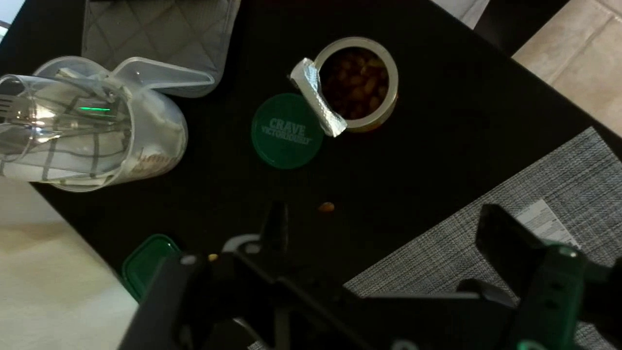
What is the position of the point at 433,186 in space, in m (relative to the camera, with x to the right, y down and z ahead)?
(0.129, 0.011, 0.384)

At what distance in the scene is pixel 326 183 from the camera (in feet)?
1.35

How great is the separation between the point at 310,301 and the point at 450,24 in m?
0.38

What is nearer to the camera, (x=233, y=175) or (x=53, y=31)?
(x=233, y=175)

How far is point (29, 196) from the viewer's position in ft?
1.63

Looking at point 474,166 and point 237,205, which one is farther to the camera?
point 237,205

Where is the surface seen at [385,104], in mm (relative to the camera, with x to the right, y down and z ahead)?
(68, -68, 337)

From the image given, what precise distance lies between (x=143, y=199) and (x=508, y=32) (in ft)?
2.34

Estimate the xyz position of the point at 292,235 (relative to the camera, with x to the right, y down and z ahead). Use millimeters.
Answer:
(-24, 70, 422)

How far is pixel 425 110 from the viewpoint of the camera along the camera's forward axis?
15.09 inches

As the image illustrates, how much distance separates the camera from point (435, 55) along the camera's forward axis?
14.95 inches

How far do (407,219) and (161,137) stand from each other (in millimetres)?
283

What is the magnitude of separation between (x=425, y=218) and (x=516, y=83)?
165mm

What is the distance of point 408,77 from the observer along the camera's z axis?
1.268 feet

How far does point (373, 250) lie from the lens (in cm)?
40.1

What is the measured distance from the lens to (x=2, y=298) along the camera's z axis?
35.8 cm

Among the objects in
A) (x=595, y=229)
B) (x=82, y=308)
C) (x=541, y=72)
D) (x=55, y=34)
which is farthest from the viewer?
(x=541, y=72)

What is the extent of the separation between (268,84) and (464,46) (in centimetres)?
21.8

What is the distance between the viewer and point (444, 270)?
1.258 feet

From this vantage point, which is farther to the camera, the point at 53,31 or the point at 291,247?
the point at 53,31

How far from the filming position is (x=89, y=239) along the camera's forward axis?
0.49 meters

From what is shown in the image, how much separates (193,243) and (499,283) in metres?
0.36

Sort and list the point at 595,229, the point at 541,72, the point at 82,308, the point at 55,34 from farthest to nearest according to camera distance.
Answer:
the point at 541,72 → the point at 55,34 → the point at 82,308 → the point at 595,229
